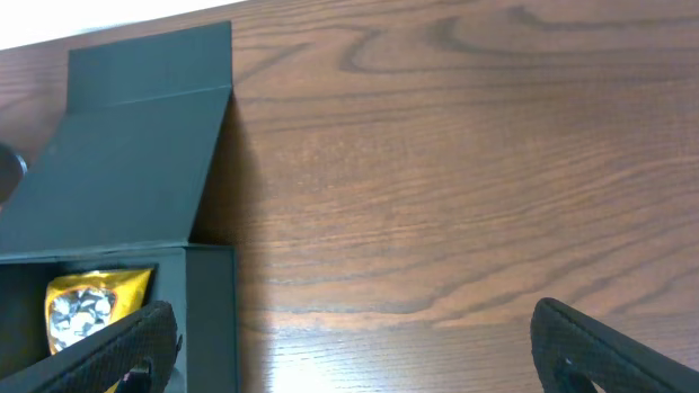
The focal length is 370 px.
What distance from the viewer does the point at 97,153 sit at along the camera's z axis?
1.169ft

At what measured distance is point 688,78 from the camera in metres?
0.32

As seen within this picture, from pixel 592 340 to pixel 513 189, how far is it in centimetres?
27.3

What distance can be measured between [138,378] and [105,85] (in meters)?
0.43

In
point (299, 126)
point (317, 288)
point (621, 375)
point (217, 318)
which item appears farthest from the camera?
point (299, 126)

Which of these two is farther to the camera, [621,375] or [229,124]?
[229,124]

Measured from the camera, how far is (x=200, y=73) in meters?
0.39

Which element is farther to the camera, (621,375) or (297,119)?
(297,119)

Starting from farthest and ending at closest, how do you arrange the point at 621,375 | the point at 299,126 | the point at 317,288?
the point at 299,126
the point at 317,288
the point at 621,375

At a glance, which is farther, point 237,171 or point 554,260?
point 237,171

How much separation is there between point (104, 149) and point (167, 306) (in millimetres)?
336

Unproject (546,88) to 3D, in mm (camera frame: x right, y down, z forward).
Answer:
(180, -99, 332)

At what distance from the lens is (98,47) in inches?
16.37

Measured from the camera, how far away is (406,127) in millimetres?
347

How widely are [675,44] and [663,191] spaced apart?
134 millimetres

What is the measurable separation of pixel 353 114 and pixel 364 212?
9.7 centimetres

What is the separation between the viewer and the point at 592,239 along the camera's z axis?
1.011ft

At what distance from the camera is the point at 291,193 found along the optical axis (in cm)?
35.5

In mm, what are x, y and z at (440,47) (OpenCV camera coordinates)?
(88, -145, 354)

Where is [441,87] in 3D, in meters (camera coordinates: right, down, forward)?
(0.088, -0.104, 0.348)

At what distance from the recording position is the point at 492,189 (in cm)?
32.7

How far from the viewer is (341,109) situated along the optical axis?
36.0 cm

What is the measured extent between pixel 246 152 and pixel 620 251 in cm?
34.9
